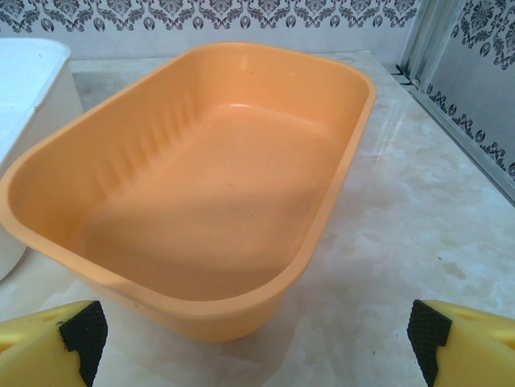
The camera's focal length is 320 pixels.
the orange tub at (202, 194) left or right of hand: left
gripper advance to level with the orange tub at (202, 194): 15.0 centimetres
